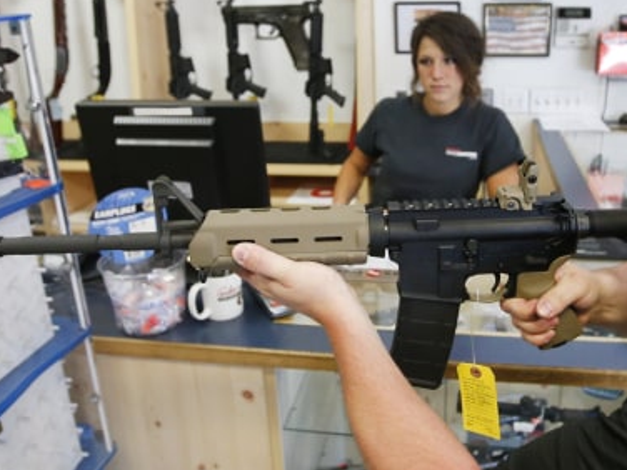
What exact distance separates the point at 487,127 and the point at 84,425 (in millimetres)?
1611

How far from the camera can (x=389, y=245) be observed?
101 centimetres

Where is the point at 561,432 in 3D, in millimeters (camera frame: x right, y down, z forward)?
(267, 213, 670)

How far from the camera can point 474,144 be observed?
2317mm

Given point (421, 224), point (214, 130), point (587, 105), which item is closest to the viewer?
point (421, 224)

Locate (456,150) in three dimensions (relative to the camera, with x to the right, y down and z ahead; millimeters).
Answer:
(532, -312, 2326)

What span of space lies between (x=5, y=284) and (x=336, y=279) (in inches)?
24.7

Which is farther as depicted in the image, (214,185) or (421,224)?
(214,185)

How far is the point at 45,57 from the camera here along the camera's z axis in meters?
4.15

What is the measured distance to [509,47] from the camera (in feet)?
10.3

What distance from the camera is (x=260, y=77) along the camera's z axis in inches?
148

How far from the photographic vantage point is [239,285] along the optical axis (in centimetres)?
142

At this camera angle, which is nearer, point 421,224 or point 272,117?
point 421,224

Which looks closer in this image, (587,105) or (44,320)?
(44,320)

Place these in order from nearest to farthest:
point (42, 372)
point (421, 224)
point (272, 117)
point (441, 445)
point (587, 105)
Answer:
point (441, 445)
point (421, 224)
point (42, 372)
point (587, 105)
point (272, 117)

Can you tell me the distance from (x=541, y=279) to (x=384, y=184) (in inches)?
57.7

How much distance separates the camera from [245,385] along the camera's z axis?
54.7 inches

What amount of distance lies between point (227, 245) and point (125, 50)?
11.1 ft

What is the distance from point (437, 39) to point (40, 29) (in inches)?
111

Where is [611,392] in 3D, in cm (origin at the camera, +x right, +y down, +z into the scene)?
(81, 43, 168)

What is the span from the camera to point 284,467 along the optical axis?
1.47m

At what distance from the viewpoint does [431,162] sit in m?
2.34

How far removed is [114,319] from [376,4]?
2309 mm
